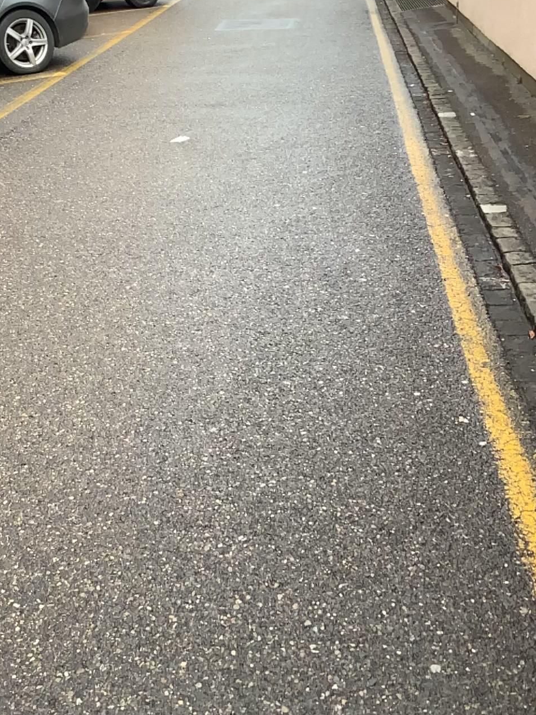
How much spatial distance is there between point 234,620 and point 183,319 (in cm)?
171

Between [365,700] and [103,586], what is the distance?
2.30 ft

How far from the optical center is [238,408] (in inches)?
117

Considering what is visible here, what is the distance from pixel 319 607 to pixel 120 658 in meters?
0.48

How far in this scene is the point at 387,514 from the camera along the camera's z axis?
247cm

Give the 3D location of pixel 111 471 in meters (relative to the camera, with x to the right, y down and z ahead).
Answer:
(-0.46, 0.34, 2.65)

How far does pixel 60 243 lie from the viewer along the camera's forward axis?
4.42 metres

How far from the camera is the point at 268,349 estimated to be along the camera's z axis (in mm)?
3367

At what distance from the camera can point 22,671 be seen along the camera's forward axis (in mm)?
1965

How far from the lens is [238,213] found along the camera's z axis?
478cm

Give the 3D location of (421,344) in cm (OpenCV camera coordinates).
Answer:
(57, -5, 338)

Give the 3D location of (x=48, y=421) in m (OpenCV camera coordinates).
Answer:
(-0.72, 0.21, 2.91)

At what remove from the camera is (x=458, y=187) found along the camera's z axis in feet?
16.4

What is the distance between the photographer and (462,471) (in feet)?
8.64

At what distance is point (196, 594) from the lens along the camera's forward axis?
2.19 meters
